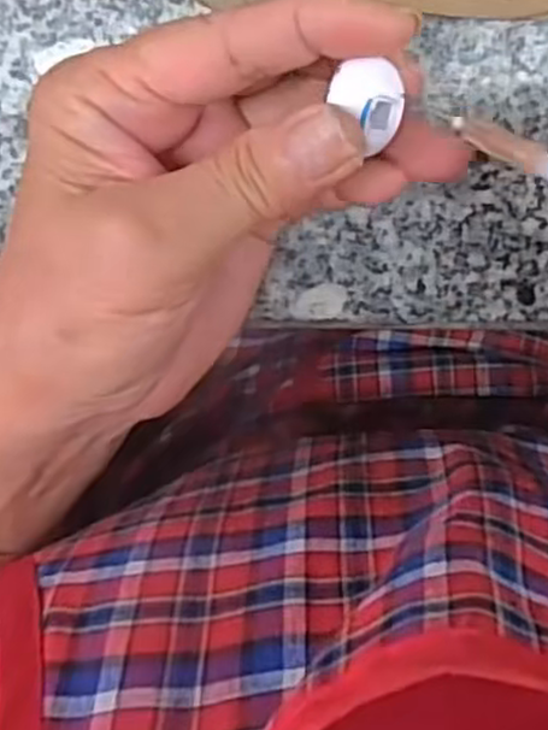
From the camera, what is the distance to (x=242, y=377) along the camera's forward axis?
0.349 m

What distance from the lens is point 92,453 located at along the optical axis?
243 millimetres

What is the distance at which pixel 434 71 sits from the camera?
0.784 feet

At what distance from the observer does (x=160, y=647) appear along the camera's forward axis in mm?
196

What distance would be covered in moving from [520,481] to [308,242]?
93 millimetres

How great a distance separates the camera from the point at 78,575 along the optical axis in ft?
0.715

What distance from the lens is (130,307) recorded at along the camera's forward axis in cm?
18.6

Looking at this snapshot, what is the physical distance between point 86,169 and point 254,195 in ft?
0.132

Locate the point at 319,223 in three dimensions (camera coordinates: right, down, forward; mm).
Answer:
(14, -44, 256)

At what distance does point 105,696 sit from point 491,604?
79 millimetres

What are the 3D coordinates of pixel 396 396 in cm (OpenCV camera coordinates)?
(4.6, 1.0, 32.1)

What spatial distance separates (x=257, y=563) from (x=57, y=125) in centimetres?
11.1

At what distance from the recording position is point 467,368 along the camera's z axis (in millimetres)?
319

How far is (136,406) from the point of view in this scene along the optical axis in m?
0.225

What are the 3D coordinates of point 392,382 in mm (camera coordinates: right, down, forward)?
(45, 5, 321)

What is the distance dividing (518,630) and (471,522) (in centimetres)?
3.4

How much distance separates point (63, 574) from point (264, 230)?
97 millimetres

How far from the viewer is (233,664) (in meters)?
0.190
